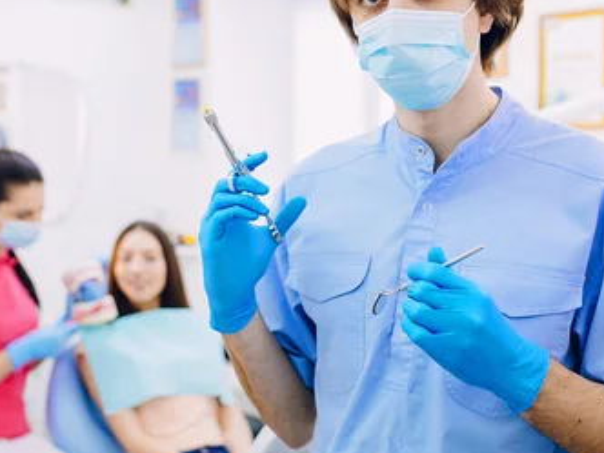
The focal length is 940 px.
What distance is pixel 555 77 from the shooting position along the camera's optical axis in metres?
2.57

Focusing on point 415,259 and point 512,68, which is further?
point 512,68

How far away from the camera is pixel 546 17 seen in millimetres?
2584

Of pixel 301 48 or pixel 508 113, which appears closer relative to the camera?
pixel 508 113

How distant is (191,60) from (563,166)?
2.94m

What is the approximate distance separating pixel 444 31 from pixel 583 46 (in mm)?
1567

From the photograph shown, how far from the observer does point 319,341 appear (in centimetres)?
118

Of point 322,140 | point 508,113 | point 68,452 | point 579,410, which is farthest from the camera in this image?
point 322,140

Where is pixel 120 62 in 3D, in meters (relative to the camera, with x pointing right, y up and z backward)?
(-0.76, 0.69, -3.99)

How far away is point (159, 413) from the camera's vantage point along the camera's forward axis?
244 cm

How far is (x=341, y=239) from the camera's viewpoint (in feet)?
3.82

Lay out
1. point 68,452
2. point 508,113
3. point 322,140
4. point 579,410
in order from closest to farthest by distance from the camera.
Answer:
point 579,410 → point 508,113 → point 68,452 → point 322,140

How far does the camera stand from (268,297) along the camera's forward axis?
1.25 m

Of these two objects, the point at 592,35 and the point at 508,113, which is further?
the point at 592,35

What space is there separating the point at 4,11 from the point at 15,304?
5.10 feet

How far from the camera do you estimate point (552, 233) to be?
1.04 metres

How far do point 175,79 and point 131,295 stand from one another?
5.12ft

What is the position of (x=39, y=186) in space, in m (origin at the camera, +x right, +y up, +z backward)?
(-0.71, 0.11, -2.55)

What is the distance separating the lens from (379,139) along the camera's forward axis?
1236mm

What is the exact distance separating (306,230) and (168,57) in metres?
2.94

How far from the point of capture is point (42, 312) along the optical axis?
3765 mm

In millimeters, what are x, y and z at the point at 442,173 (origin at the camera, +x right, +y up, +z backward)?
(167, 63, -1112)

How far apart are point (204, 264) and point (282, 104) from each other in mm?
2867
